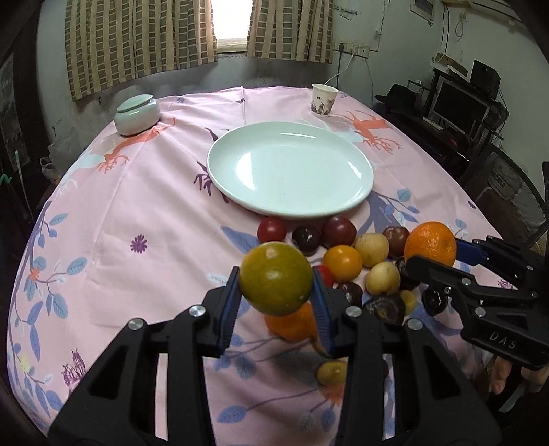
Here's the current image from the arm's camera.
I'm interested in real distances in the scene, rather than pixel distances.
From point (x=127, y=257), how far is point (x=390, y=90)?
1.496 m.
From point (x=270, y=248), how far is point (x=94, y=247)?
0.265 m.
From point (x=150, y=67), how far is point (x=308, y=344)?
1.218 m.
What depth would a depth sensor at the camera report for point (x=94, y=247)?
0.207 m.
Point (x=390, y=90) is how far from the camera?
1.012 m.
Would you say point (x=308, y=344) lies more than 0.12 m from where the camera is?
Yep.
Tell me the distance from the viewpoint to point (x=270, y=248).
0.106 m.
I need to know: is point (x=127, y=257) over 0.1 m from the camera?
Yep.
